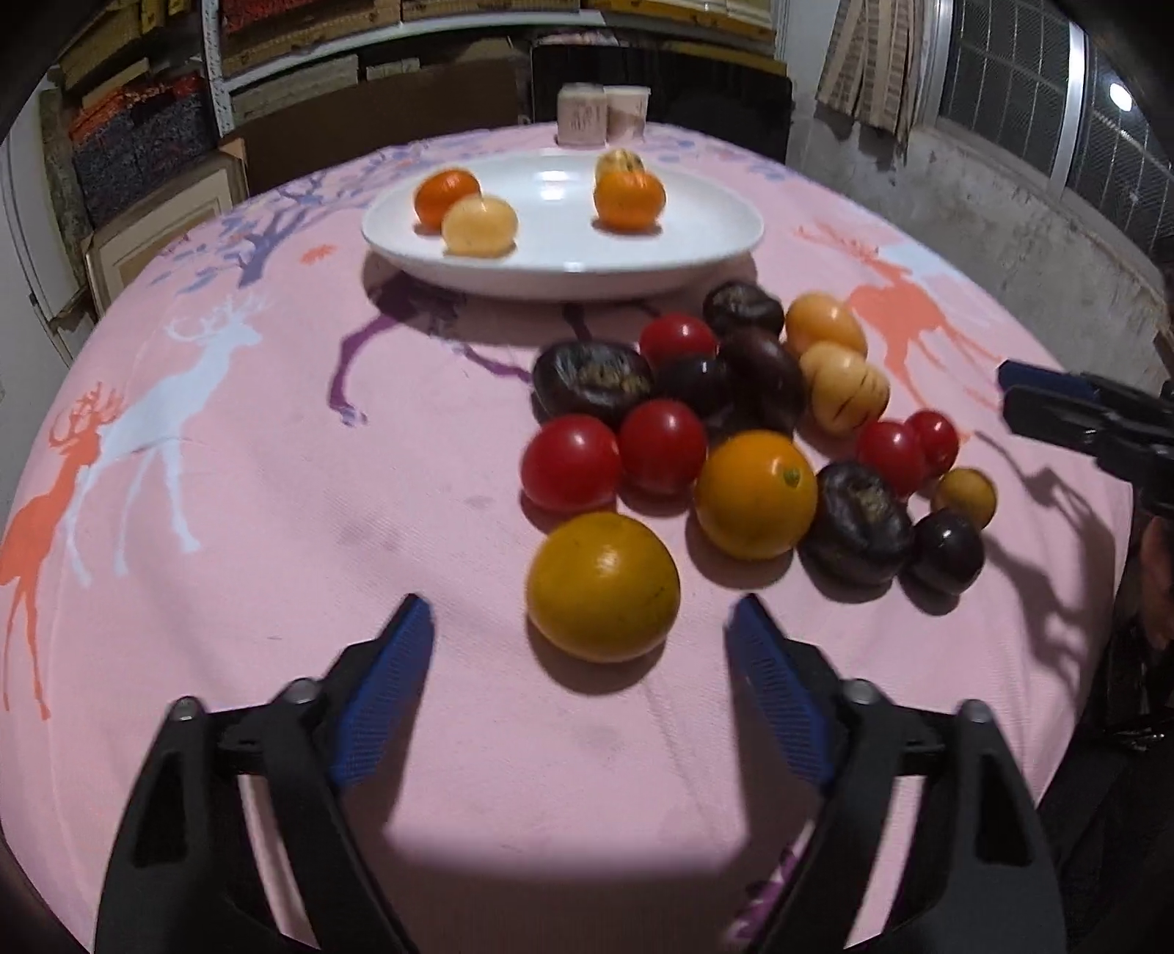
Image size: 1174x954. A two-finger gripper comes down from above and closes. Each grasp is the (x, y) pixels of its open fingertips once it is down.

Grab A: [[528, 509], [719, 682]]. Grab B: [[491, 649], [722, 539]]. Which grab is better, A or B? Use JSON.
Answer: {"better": "A", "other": "blocked"}

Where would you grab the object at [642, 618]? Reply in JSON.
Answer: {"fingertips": [[492, 581], [711, 629]]}

